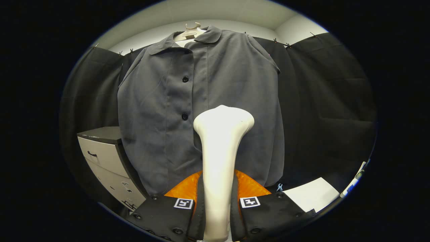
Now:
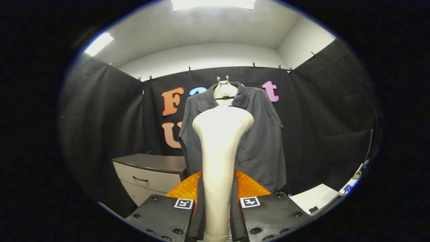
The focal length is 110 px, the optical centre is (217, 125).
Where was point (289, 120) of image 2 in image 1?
[284, 94]
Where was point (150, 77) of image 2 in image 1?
[131, 50]
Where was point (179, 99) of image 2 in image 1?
hidden
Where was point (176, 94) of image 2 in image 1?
hidden
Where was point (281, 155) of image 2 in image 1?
[278, 122]
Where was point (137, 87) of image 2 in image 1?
[116, 60]
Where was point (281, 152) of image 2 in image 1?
[279, 116]
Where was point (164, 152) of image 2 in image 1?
hidden
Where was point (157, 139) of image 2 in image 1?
hidden
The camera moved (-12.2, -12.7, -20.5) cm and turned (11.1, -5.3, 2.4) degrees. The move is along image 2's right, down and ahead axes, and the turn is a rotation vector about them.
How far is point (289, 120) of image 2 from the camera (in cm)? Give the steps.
Match in image 1: (284, 94)
Lens distortion: too large to triangulate
Depth by eye ~ 103.1 cm
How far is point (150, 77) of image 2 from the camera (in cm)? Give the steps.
Match in image 1: (131, 50)
Lens distortion: too large to triangulate
Depth by eye ~ 120.8 cm
